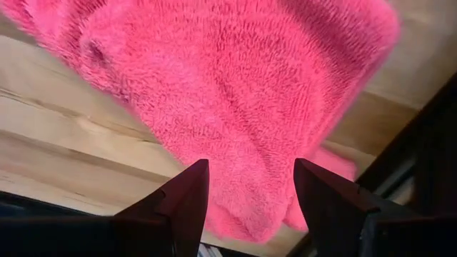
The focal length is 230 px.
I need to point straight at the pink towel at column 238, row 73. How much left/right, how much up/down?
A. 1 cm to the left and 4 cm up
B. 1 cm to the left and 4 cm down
A
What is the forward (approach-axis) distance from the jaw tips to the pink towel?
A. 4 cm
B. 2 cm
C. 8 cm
A
